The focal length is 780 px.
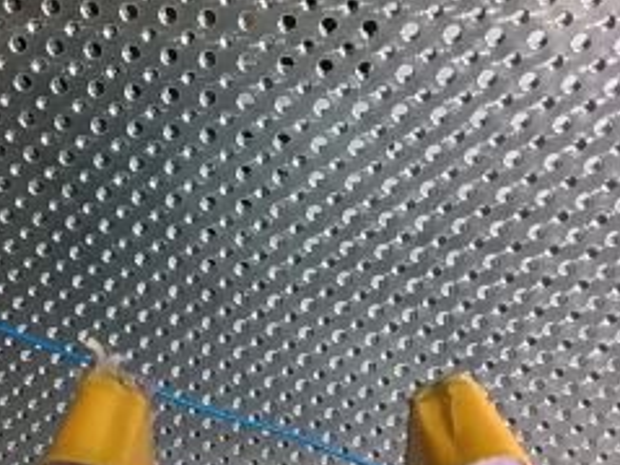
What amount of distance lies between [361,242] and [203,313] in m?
0.104

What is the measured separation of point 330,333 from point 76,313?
0.155m

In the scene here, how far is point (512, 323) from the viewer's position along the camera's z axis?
1.468 feet

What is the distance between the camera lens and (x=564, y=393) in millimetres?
460

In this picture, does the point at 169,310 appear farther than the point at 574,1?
Yes

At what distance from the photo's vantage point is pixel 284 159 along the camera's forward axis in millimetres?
416

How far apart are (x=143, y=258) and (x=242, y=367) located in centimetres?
9.1

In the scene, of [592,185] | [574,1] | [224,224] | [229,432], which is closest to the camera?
[574,1]

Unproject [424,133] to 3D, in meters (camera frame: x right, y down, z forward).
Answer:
(0.058, -0.050, 0.404)

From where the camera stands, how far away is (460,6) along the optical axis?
37.7 cm

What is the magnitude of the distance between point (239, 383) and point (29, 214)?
0.528 ft

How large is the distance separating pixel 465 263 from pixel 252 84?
150 mm

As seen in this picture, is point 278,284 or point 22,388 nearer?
point 278,284

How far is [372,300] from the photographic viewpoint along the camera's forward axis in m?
0.446

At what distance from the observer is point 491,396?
46.6cm

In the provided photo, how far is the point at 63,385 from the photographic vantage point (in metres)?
0.494

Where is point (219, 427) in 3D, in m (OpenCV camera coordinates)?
(-0.058, 0.125, 0.495)

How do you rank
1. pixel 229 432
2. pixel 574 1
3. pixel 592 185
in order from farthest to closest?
pixel 229 432
pixel 592 185
pixel 574 1

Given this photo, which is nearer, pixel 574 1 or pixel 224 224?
pixel 574 1

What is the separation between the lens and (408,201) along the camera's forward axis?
42.4cm

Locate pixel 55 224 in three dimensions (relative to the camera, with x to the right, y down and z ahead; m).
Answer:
(-0.146, -0.005, 0.444)

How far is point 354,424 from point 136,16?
0.270 metres

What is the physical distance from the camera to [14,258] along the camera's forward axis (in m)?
0.456
